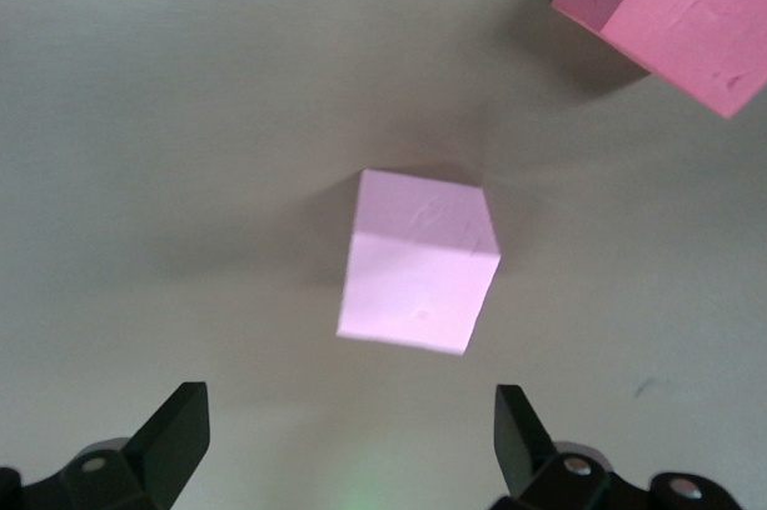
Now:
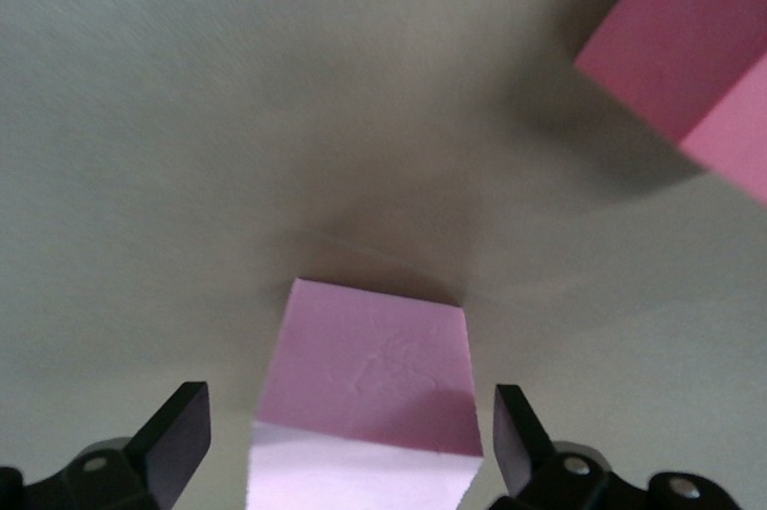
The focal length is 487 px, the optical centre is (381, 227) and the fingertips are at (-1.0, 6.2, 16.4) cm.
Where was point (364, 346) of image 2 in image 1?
[417, 204]
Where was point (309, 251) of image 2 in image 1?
[372, 149]
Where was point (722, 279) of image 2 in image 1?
[665, 158]
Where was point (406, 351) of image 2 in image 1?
[445, 207]
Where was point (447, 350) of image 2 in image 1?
[472, 209]
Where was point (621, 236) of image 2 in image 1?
[590, 128]
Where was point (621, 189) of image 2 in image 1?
[587, 91]
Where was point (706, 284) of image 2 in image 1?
[654, 163]
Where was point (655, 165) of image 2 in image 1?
[610, 72]
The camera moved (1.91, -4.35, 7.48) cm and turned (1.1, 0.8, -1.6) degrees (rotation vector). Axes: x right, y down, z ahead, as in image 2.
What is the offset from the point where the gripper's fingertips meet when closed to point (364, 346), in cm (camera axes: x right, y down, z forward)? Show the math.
Same point in image 1: (417, 204)
Lens distortion: small
Corrected for the turn = (417, 204) rotated by (-1.1, -0.8, 1.6) degrees = (411, 214)
Disparity in y = 214 - 346 = -132 px
Pixels from centre = 214 - 227 = -13 px
Depth = (focal length * move down - pixels from centre * move ahead) / disparity = (487 * (-4.35) - (-13) * 7.48) / (-132) = (-2118.45 - (-97.24)) / (-132) = -2021.21 / (-132) = 15.3 cm
Right of the camera = (x - centre x) * depth / focal length = (364 - 381) * 15.3 / 487 = -0.5 cm
Down from the camera = (y - centre y) * depth / focal length = (346 - 227) * 15.3 / 487 = 3.7 cm
Offset = (right, down, depth) - fingertips = (-0.5, 3.7, 15.3) - (-1.0, 6.2, 16.4) = (0.5, -2.5, -1.1) cm
Would the fingertips close on that exact spot? no
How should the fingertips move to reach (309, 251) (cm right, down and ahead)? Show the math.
Same point in image 1: (372, 149)
Lens distortion: small
Corrected for the turn = (372, 149) rotated by (-1.1, -0.8, 1.6) degrees = (367, 158)
Disparity in y = 158 - 251 = -93 px
Pixels from centre = 158 - 227 = -69 px
Depth = (focal length * move down - pixels from centre * move ahead) / disparity = (487 * (-4.35) - (-69) * 7.48) / (-93) = (-2118.45 - (-516.12)) / (-93) = -1602.33 / (-93) = 17.2 cm
Right of the camera = (x - centre x) * depth / focal length = (309 - 381) * 17.2 / 487 = -2.5 cm
Down from the camera = (y - centre y) * depth / focal length = (251 - 227) * 17.2 / 487 = 0.8 cm
Offset = (right, down, depth) - fingertips = (-2.5, 0.8, 17.2) - (-1.0, 6.2, 16.4) = (-1.5, -5.4, 0.8) cm
Would the fingertips close on that exact spot? no
